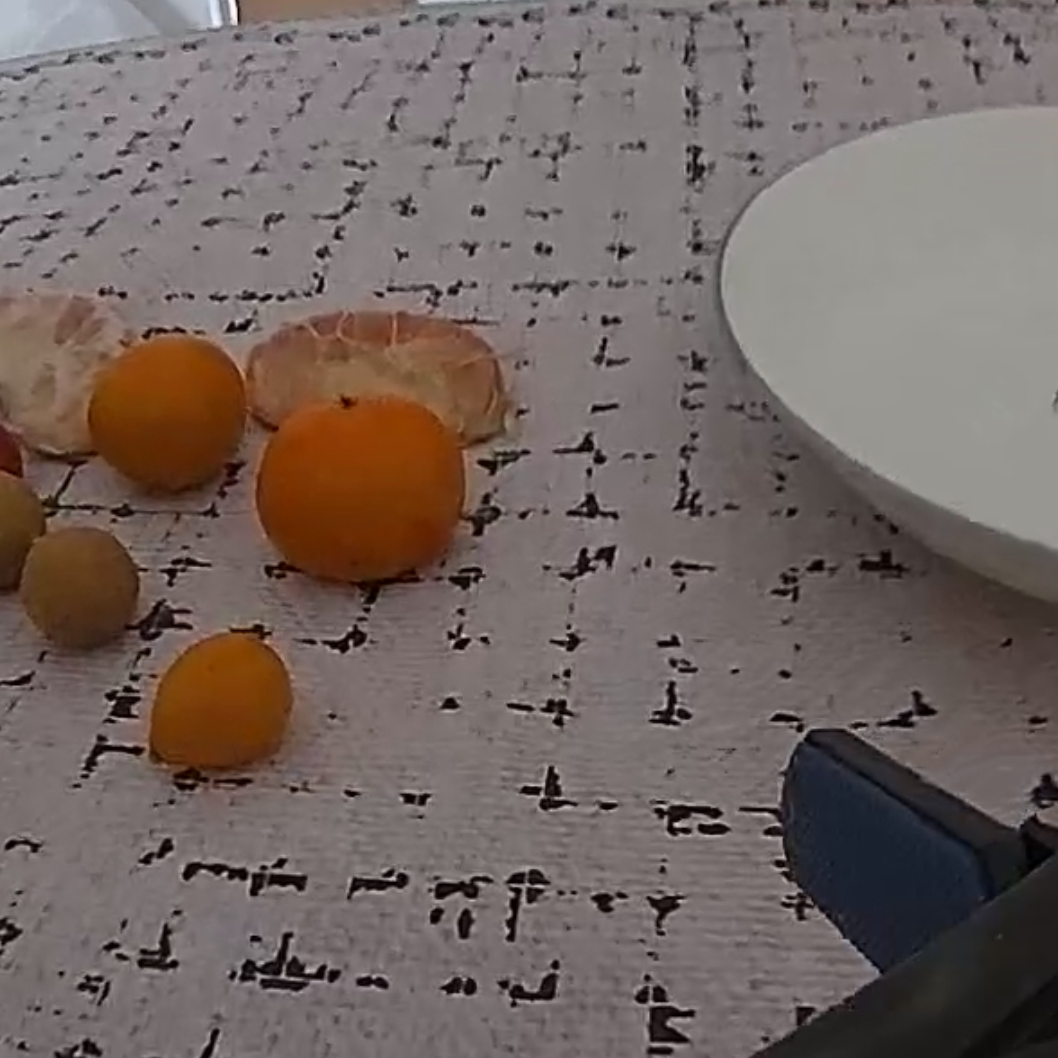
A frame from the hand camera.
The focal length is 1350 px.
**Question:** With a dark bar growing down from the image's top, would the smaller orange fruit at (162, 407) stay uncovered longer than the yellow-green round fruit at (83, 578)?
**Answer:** No

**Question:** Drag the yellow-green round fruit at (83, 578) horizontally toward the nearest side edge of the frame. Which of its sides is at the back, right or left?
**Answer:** Right

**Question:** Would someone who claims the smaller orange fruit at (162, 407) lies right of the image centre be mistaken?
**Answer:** Yes

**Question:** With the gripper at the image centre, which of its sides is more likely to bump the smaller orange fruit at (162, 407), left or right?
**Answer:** Left

